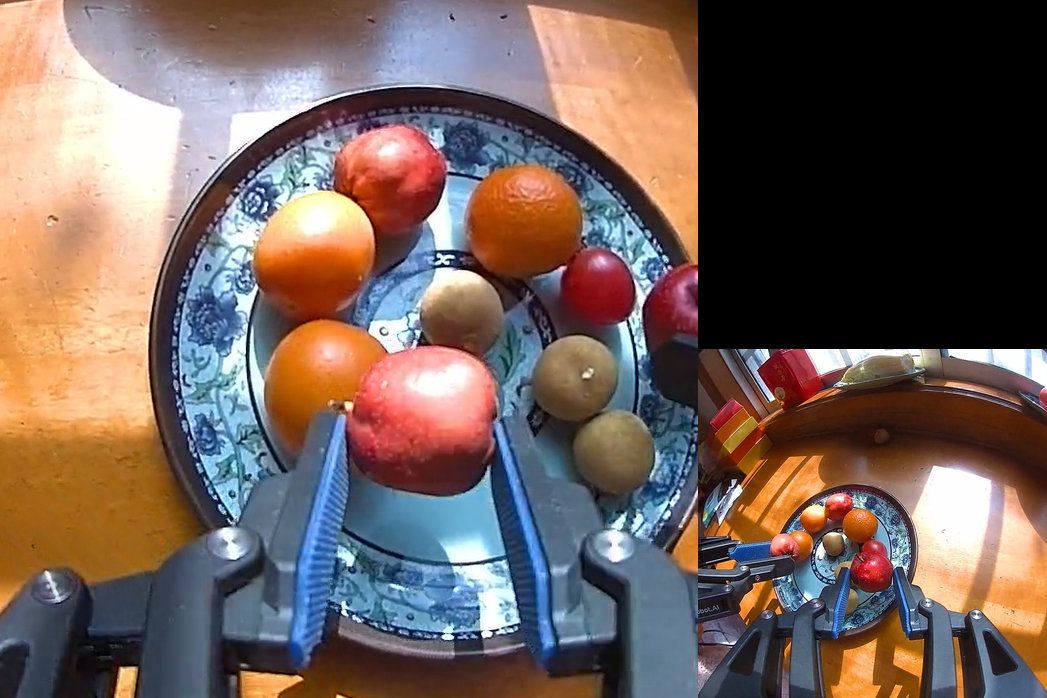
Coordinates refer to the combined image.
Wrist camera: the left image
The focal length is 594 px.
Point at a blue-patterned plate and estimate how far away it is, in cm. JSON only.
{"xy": [207, 352], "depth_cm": 15.4}
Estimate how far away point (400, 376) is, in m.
0.113
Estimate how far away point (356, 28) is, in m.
0.227
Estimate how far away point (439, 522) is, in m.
0.157
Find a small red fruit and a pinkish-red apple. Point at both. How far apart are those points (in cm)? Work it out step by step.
Small red fruit: pixel (595, 284), depth ≈ 17.7 cm
Pinkish-red apple: pixel (425, 418), depth ≈ 10.8 cm
Gap in the image plane ≈ 5.9 cm
Depth gap = 17.7 - 10.8 = 6.9 cm
Total distance = sqrt(gap in the image plane^2 + depth gap^2) = sqrt(5.9^2 + 6.9^2) = 9.1 cm
